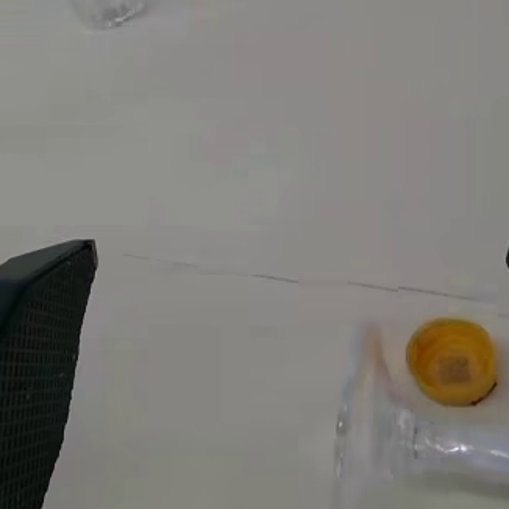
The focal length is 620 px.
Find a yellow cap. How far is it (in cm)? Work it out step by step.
Pixel: (452, 352)
Edge pixels: (408, 361), (495, 361)
Span in pixels = 495 − 408 = 87 px
True span ≈ 3.0 cm
Depth = focal length × true span ÷ span in pixels = 620 × 3.0 ÷ 87 = 21.4 cm
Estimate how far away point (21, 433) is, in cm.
7.0
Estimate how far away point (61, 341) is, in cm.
8.5
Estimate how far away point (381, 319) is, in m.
0.258
